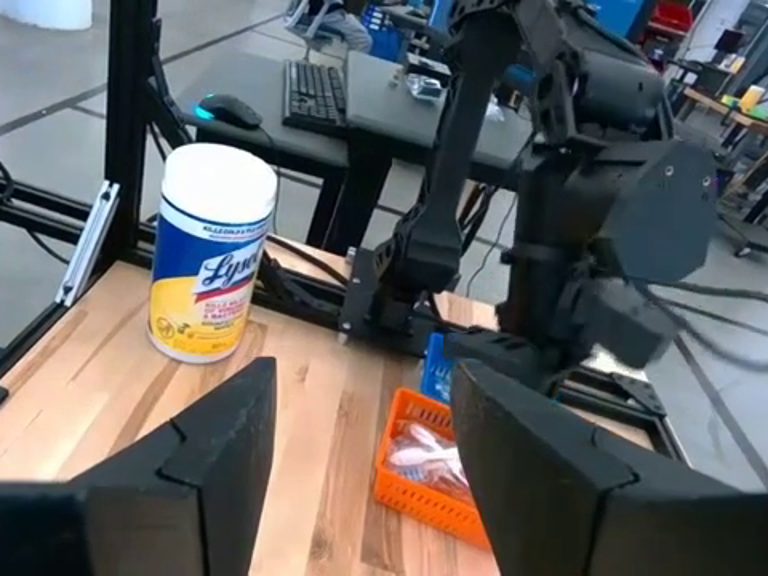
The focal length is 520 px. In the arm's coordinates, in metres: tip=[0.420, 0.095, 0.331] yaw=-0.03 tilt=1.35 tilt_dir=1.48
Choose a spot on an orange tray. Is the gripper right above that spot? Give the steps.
Orange tray: at (428, 504)
Spot straight below the gripper: below the image
Error right in the image ≈ 0.167 m
Error up in the image ≈ 0.194 m
Image right, in the arm's axes = (cos(yaw), sin(yaw)) = (cos(-0.03), sin(-0.03)) = (1.000, -0.030)
Image up, in the arm's axes = (-sin(yaw), cos(yaw)) = (0.030, 1.000)
Move = error right × image right + error up × image up = 0.167 × (1.000, -0.030) + 0.194 × (0.030, 1.000) = (0.173, 0.189) m
New position = tip + move = (0.420, 0.095) + (0.173, 0.189) = (0.593, 0.284) m
Length of the move = √(0.173² + 0.189²) = 0.256 m
Lined up (within 0.02 m)? 0.256 ≥ 0.02, so no
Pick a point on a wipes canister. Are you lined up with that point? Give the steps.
Wipes canister: at (216, 205)
Spot straight below the gripper: below the image
Error right in the image ≈ -0.067 m
Error up in the image ≈ 0.339 m
Image right, in the arm's axes = (cos(yaw), sin(yaw)) = (cos(-0.03), sin(-0.03)) = (1.000, -0.030)
Image up, in the arm's axes = (-sin(yaw), cos(yaw)) = (0.030, 1.000)
Move = error right × image right + error up × image up = -0.067 × (1.000, -0.030) + 0.339 × (0.030, 1.000) = (-0.057, 0.341) m
New position = tip + move = (0.420, 0.095) + (-0.057, 0.341) = (0.363, 0.436) m
Length of the move = √((-0.057)² + 0.341²) = 0.346 m
Lined up (within 0.02 m)? 0.346 ≥ 0.02, so no
